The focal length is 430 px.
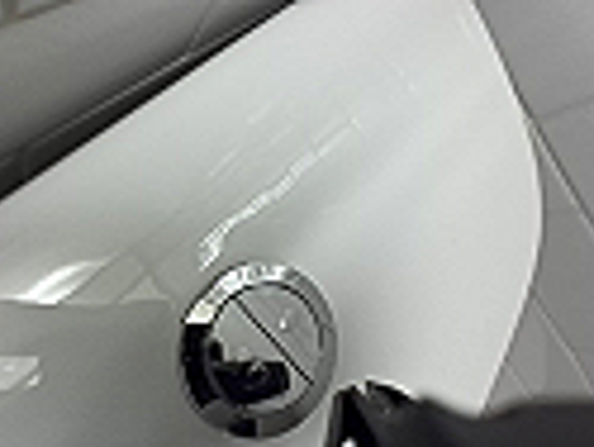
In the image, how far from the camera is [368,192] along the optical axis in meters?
0.19

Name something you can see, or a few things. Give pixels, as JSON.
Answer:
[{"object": "chrome flush button", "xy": [258, 349]}]

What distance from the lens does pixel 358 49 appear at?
0.21m

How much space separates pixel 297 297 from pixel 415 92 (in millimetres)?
127

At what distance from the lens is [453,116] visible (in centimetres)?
23.4

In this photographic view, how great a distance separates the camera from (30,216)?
0.416 ft

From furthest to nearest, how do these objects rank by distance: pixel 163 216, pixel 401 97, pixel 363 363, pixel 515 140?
pixel 515 140, pixel 401 97, pixel 363 363, pixel 163 216

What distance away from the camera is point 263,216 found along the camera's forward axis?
16.4 cm

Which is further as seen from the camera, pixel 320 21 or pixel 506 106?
pixel 506 106

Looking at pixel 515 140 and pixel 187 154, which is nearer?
pixel 187 154

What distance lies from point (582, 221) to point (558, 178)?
1.61 inches

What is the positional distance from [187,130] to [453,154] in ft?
0.47

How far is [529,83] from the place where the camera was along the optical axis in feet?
1.02

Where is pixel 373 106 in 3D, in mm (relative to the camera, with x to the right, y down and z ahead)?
(36, -55, 205)

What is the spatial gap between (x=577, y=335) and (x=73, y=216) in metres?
0.45

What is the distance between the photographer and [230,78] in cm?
16.8

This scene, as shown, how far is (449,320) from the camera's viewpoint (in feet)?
0.67

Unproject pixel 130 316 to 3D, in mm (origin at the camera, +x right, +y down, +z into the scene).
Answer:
(-54, 30, 134)
